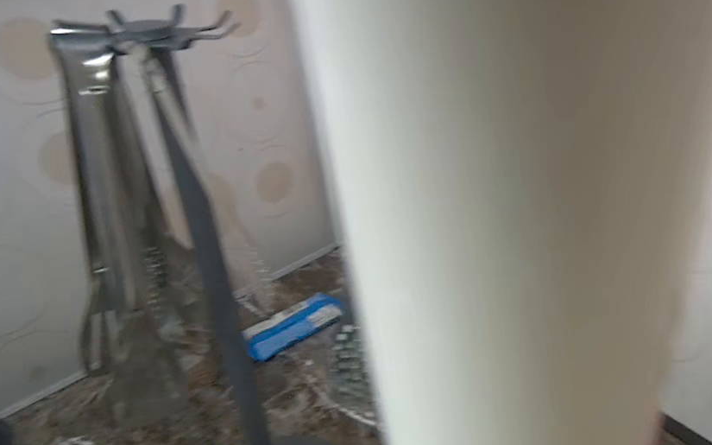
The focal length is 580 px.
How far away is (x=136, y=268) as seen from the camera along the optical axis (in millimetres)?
417

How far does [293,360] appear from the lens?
743mm

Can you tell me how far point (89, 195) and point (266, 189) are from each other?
0.517 metres

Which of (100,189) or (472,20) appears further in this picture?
(100,189)

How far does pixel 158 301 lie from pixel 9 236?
1.286 ft

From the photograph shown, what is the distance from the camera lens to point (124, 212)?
404 millimetres

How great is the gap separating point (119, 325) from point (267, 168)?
50.2 cm

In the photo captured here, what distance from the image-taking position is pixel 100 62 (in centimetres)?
37.9

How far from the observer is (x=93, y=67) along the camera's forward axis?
379mm

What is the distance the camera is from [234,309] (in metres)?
0.475

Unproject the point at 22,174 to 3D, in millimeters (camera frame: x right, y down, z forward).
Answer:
(-334, -45, 739)

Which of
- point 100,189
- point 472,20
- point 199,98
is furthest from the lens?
point 199,98

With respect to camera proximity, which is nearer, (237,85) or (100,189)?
(100,189)

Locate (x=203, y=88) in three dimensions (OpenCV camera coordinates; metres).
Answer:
(-0.176, -0.155, 0.816)

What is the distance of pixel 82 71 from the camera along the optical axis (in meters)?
0.377

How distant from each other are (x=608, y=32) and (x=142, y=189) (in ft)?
1.338

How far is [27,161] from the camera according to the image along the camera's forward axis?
73.7 centimetres

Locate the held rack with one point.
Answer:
(525, 273)
